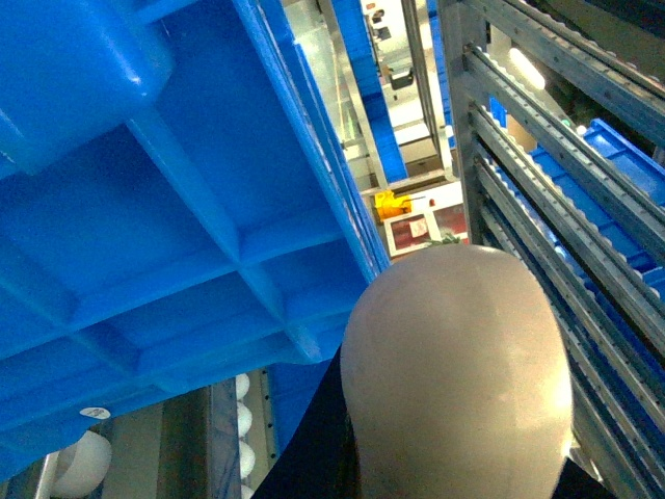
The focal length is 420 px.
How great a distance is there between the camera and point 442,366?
62 millimetres

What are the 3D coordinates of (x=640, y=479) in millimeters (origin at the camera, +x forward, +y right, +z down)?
(836, 601, 446)

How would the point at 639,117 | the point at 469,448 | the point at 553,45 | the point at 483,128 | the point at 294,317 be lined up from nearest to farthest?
1. the point at 469,448
2. the point at 294,317
3. the point at 639,117
4. the point at 553,45
5. the point at 483,128

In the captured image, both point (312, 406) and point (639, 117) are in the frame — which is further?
point (639, 117)

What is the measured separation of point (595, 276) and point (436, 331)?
2.691 ft

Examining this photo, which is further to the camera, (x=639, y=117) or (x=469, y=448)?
(x=639, y=117)

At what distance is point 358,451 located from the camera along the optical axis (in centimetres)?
7.2

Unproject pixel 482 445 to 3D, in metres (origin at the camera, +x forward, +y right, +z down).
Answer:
(0.059, 0.020, 0.027)

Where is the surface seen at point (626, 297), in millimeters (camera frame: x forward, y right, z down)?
(635, 435, 60)

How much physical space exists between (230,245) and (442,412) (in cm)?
7.4

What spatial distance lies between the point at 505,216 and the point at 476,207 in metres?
0.165

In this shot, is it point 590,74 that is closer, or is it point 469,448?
point 469,448

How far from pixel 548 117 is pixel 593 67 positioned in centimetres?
17.3

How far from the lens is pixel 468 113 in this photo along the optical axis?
92.2cm

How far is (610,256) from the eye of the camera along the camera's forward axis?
2.178 feet

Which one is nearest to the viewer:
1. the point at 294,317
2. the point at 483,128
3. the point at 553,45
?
the point at 294,317

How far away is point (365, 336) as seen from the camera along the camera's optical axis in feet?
0.236

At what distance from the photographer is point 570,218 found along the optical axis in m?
0.728

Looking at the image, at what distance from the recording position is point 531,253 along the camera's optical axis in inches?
39.26

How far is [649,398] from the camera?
0.701 meters

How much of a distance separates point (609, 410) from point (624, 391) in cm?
12.7

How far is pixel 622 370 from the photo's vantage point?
0.741 m
